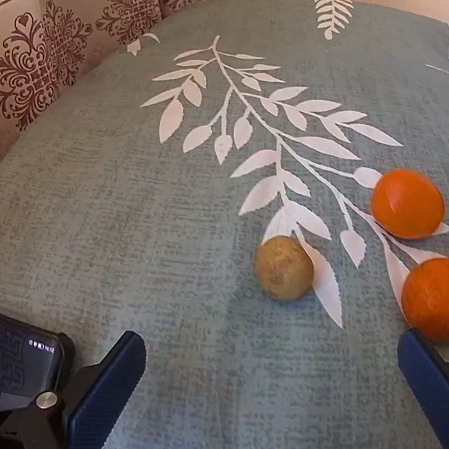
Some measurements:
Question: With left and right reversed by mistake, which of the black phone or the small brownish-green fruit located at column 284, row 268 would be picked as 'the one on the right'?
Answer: the black phone

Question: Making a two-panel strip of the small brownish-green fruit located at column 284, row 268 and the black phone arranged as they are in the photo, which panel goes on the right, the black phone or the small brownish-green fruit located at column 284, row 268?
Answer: the small brownish-green fruit

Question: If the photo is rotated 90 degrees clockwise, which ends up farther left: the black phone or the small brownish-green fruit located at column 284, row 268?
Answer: the black phone

